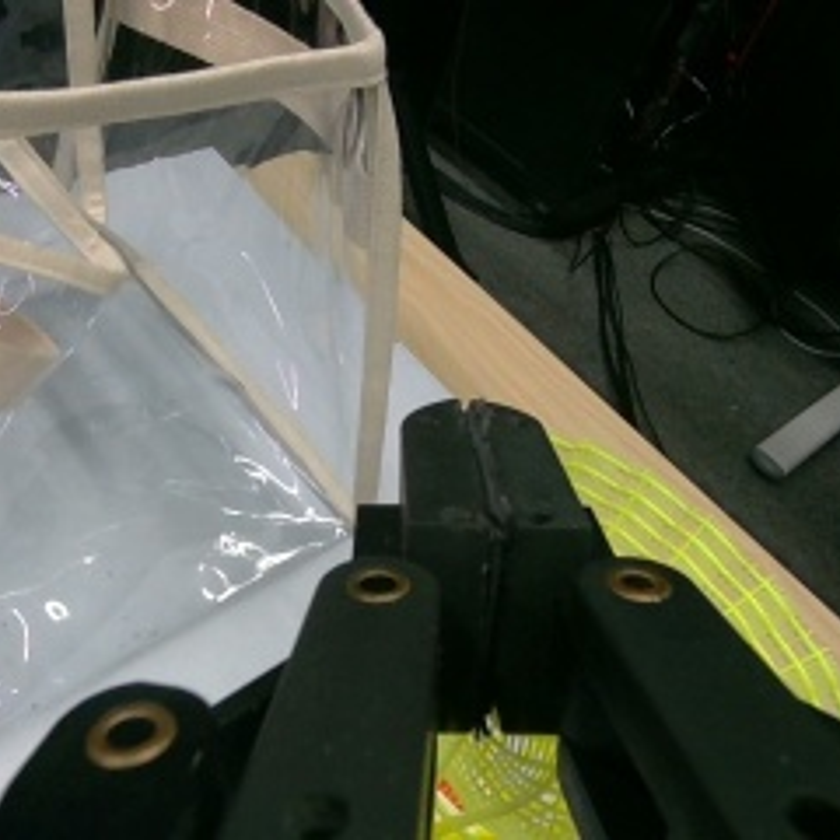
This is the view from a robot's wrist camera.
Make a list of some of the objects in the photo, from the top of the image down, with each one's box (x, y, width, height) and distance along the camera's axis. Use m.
- black cable: [434, 168, 140, 70]; 1.626 m
- black cable: [588, 228, 77, 224]; 1.402 m

